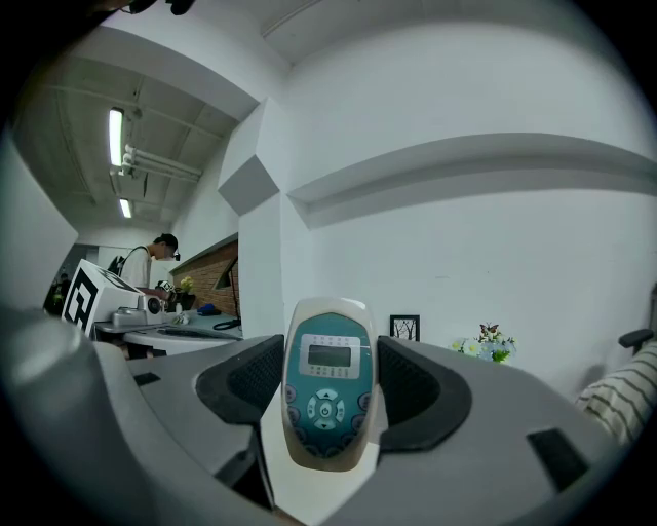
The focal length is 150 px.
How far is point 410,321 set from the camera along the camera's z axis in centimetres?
53.4

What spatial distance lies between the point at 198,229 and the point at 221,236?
0.851 meters

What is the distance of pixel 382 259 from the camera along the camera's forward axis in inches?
24.54

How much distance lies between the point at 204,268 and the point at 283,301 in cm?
183.9

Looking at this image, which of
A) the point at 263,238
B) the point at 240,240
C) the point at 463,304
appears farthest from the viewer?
the point at 240,240

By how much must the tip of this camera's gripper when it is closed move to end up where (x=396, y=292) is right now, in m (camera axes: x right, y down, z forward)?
(0.272, 0.068, 0.478)

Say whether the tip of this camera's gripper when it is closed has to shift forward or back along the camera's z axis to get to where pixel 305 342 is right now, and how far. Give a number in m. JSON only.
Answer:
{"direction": "back", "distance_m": 0.021}

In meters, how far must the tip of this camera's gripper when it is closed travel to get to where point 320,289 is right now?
0.667

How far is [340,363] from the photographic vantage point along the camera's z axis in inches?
3.05

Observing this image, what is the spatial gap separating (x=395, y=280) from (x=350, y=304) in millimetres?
554

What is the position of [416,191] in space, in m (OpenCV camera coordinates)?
(0.355, -0.290, 0.562)

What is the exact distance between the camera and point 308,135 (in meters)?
0.662

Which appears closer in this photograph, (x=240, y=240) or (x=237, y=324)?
(x=240, y=240)

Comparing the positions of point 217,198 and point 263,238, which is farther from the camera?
point 217,198

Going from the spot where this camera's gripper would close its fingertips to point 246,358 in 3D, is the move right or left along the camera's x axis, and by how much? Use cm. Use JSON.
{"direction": "left", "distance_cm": 3.0}

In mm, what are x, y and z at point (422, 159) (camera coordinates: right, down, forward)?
(359, -398, 489)

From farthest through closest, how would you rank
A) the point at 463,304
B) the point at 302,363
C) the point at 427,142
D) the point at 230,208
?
the point at 230,208 > the point at 463,304 > the point at 427,142 > the point at 302,363

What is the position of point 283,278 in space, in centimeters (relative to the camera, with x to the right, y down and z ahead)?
(-19.9, 7.3, 64.9)

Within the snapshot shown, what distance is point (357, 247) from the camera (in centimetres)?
68.2

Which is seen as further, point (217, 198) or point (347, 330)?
point (217, 198)

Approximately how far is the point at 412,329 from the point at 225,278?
1.162m

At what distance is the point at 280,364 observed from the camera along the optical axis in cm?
8.5

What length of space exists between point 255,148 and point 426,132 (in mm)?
706

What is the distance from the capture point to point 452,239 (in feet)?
1.604

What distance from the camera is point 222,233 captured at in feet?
3.803

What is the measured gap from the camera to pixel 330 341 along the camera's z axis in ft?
0.279

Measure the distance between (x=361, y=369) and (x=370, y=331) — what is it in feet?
0.074
